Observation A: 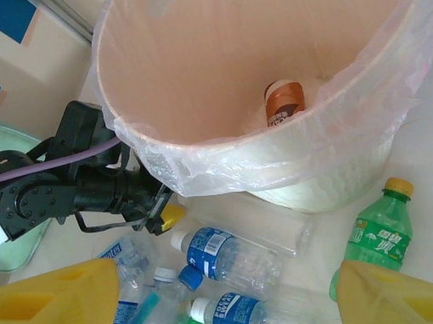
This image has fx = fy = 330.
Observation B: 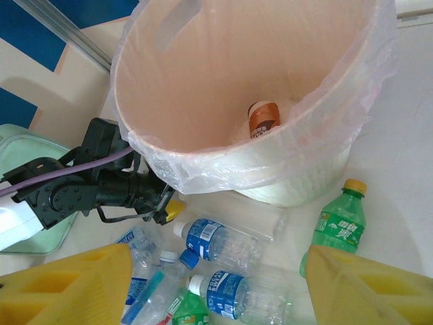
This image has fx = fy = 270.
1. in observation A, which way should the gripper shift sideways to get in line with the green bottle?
right
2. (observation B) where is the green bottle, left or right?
right
